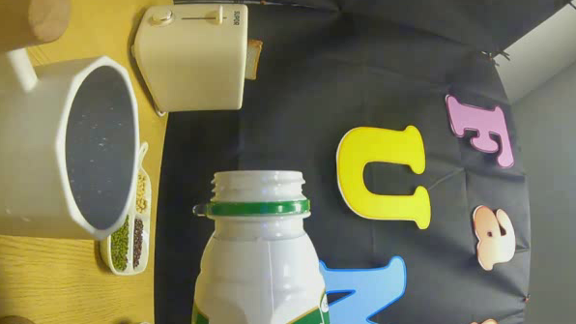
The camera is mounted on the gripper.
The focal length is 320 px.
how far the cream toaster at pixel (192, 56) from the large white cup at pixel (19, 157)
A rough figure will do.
0.35 m
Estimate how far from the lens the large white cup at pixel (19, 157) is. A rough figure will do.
0.07 m
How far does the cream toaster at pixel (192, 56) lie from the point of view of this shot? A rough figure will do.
0.39 m
